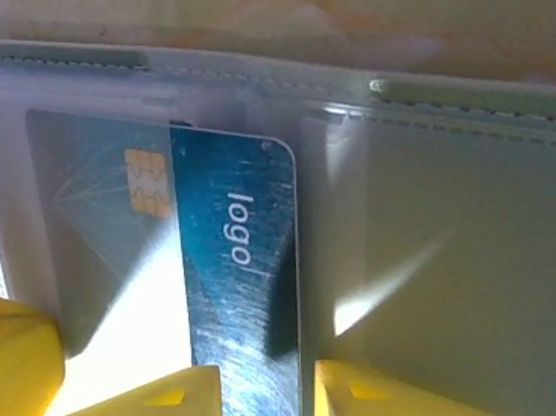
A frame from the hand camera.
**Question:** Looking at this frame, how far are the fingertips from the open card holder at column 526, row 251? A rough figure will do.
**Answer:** 46 mm.

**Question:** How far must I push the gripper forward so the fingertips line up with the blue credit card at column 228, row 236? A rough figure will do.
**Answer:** The blue credit card at column 228, row 236: 6 mm.

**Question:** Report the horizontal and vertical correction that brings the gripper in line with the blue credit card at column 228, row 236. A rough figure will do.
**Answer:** It needs 6 mm left and 25 mm up.

